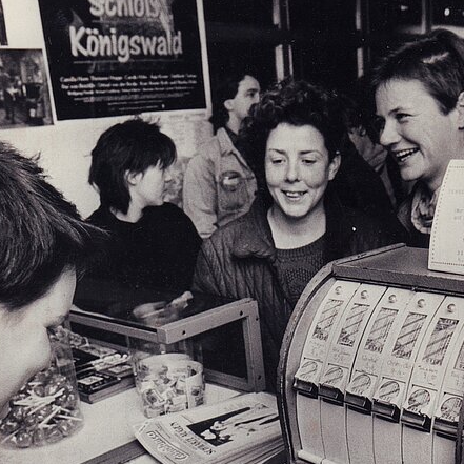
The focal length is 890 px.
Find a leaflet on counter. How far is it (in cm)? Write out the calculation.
Pixel: (215, 435)
Edges: (143, 446), (279, 423)
Apparent size = √((279 − 143)² + (446 − 423)²) = 138 px
Physical size ≈ 25.2 cm
Depth = focal length × physical size ÷ apparent size = 890 × 25.2 ÷ 138 = 162.5 cm
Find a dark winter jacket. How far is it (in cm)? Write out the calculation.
Pixel: (259, 267)
Edges: (204, 293), (372, 219)
Apparent size = √((372 − 204)² + (293 − 219)²) = 184 px
Physical size ≈ 37.8 cm
Depth = focal length × physical size ÷ apparent size = 890 × 37.8 ÷ 184 = 182.8 cm
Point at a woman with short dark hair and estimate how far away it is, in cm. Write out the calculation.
Pixel: (286, 212)
Edges: (267, 386), (314, 85)
Apparent size = √((314 − 267)² + (386 − 85)²) = 305 px
Physical size ≈ 59.3 cm
Depth = focal length × physical size ÷ apparent size = 890 × 59.3 ÷ 305 = 173.0 cm
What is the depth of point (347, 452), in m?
1.257
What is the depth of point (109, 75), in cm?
167.3
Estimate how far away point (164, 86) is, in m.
1.762
